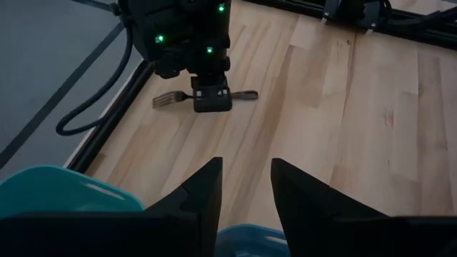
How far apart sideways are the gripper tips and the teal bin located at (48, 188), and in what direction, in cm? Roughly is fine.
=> Left by 24 cm
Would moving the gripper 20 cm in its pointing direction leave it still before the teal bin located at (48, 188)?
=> Nope
